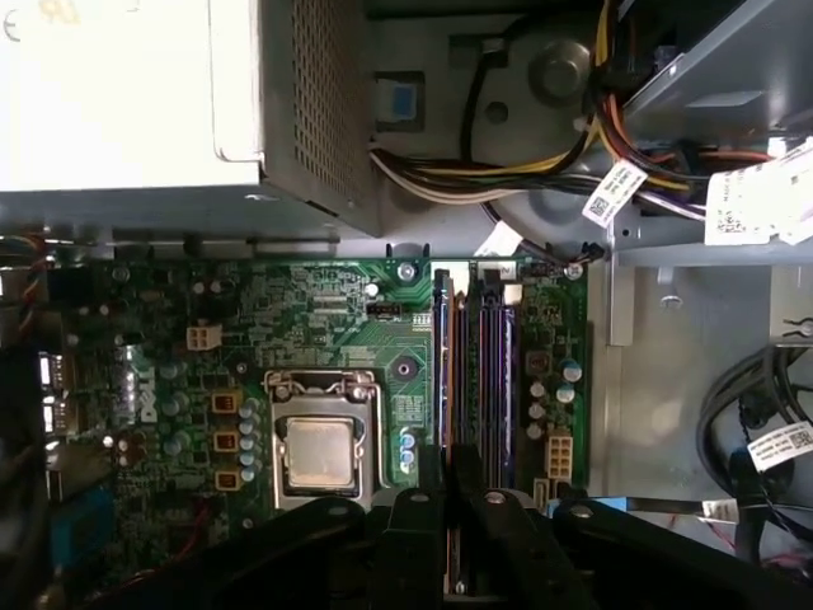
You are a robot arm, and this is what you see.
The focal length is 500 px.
Find the square silver chip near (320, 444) in the camera frame (x right, y down, z forward) and report its coordinates in millimeters.
Answer:
(-39, 60, 226)
